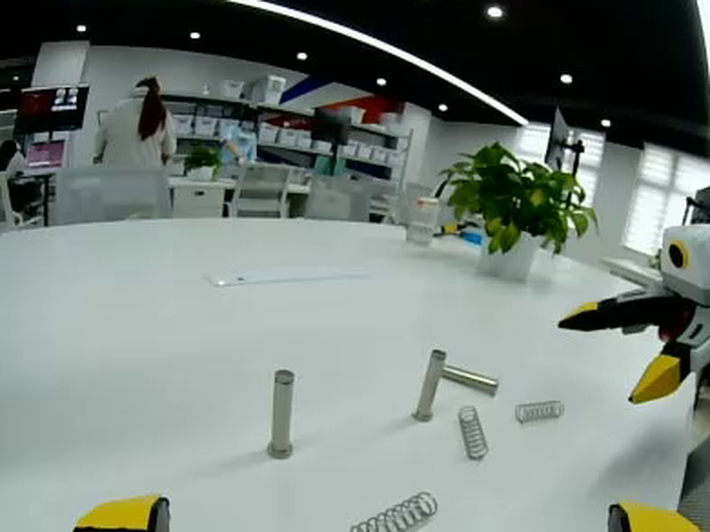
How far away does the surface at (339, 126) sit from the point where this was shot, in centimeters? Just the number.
442.0
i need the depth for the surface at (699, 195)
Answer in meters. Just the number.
1.970
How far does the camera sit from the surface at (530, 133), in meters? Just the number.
5.845
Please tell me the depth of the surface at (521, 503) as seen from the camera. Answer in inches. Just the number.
7.7
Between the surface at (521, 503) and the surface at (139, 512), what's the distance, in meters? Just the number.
0.222
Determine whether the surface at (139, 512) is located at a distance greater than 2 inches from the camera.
Yes
